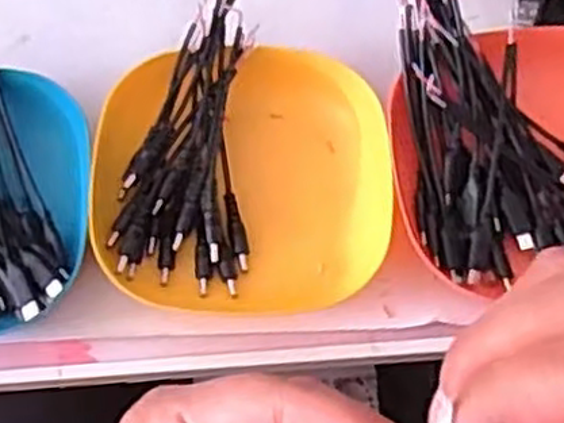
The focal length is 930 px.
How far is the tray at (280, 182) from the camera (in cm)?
45.4
